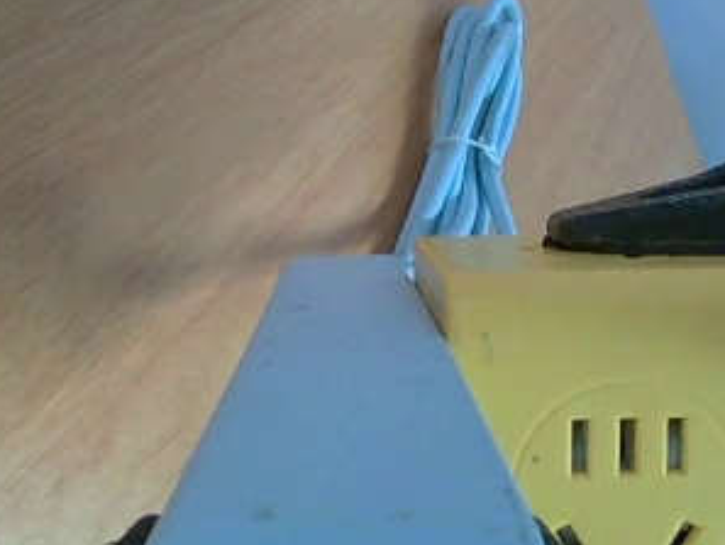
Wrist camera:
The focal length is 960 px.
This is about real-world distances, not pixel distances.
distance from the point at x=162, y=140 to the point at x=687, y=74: 21.7 in
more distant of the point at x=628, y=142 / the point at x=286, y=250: The point at x=628, y=142
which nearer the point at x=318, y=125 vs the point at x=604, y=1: The point at x=318, y=125
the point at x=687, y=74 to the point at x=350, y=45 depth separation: 14.5 in
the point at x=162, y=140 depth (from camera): 10.5 in
